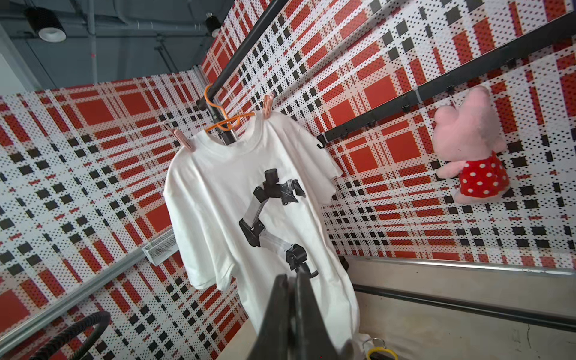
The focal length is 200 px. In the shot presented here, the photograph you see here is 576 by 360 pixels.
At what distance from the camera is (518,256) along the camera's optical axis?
1.629 ft

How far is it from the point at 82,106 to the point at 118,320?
23.90 inches

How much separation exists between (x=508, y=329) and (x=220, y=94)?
3.527 feet

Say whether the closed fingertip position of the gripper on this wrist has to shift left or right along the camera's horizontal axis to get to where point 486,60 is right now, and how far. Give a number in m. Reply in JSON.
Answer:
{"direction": "right", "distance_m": 0.345}

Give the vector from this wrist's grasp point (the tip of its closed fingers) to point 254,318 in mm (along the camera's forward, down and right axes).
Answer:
(389, 266, -86)

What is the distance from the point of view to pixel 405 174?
0.573 m

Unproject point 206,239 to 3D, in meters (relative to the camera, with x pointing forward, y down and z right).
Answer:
(0.448, 0.130, -0.185)

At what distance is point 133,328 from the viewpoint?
60.6 cm

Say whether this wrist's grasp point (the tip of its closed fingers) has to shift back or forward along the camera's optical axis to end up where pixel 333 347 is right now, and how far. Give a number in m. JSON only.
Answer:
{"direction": "back", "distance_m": 0.037}

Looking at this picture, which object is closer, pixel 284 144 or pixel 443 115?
pixel 443 115

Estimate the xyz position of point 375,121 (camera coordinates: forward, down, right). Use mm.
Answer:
(507, -130, 214)

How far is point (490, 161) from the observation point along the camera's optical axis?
0.377 m

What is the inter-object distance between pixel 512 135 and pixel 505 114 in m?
0.046

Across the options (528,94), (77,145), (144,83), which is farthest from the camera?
(144,83)

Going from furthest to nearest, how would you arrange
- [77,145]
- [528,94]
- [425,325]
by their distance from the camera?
[77,145]
[425,325]
[528,94]

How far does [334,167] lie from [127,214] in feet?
2.204

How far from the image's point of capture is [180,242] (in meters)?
0.441

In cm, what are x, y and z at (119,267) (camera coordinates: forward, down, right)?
(59.3, 24.9, -50.2)

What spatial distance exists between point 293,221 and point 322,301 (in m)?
0.206

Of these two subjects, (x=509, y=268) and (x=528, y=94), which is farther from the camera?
(x=509, y=268)

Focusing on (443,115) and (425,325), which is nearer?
(443,115)

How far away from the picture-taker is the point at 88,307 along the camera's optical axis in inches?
21.78

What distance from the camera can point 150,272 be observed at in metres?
0.657

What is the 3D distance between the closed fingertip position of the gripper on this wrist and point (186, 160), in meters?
0.439

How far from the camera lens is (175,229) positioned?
44.0 cm

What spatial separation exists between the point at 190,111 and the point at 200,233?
1.933 ft

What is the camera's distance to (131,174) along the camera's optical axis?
66.8 cm
